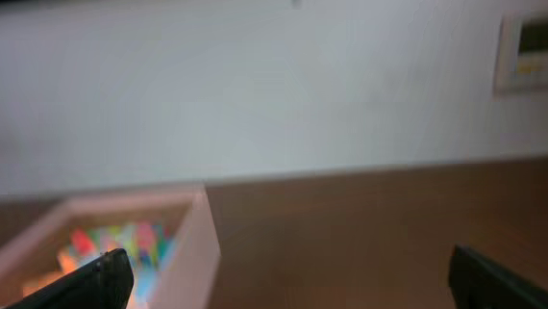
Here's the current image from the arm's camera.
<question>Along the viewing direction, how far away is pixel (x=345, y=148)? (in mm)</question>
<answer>630 millimetres</answer>
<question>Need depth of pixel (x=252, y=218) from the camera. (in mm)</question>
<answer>514 millimetres</answer>
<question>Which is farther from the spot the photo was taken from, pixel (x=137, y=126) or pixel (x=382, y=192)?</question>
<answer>Pixel (x=137, y=126)</answer>
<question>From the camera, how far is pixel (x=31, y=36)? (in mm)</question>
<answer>606 millimetres</answer>
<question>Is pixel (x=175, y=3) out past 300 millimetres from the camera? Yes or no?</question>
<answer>Yes</answer>
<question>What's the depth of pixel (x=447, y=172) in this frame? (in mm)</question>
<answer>569 millimetres</answer>
